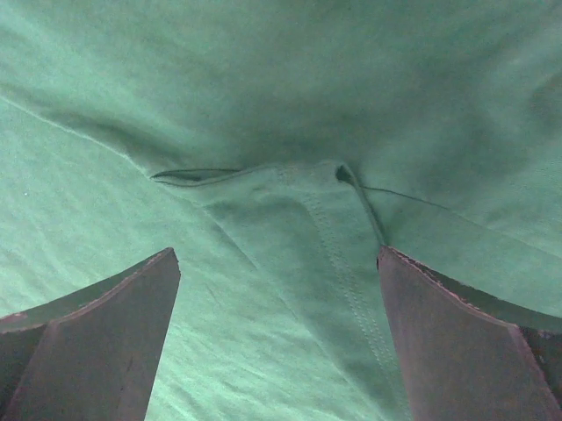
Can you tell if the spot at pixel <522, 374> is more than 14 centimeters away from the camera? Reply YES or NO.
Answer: NO
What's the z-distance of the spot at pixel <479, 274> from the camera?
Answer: The picture puts the spot at pixel <479, 274> at a depth of 16.4 centimeters.
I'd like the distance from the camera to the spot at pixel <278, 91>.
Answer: The distance from the camera to the spot at pixel <278, 91> is 16.1 centimeters.
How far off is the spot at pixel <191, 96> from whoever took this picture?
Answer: The distance between the lens and the spot at pixel <191, 96> is 17.4 centimeters.
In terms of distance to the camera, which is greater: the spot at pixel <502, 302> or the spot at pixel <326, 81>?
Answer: Of the spot at pixel <502, 302> and the spot at pixel <326, 81>, the one farther from the camera is the spot at pixel <326, 81>.
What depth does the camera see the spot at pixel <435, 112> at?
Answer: From the viewpoint of this photo, the spot at pixel <435, 112> is 14.6 centimeters away.
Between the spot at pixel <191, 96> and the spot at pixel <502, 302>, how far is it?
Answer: In the real scene, the spot at pixel <502, 302> and the spot at pixel <191, 96> are separated by 15.8 centimeters, point to point.
